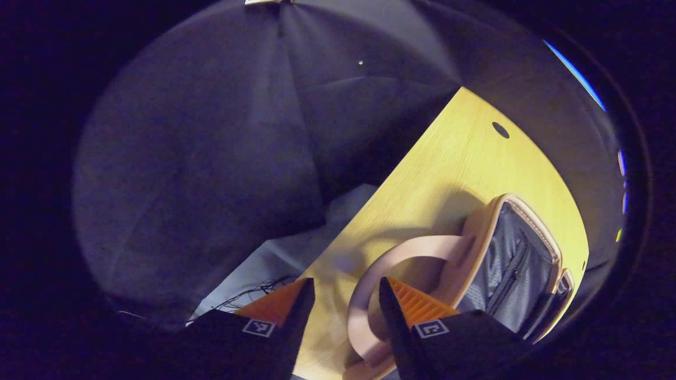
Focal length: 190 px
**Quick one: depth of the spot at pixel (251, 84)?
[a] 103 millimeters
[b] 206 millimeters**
[b] 206 millimeters

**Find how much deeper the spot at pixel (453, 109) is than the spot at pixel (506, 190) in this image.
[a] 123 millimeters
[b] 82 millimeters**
[b] 82 millimeters

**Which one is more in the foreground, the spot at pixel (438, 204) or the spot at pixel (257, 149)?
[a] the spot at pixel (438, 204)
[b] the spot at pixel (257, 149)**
[a] the spot at pixel (438, 204)

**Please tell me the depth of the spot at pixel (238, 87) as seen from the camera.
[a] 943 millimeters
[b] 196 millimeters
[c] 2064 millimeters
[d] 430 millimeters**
[b] 196 millimeters

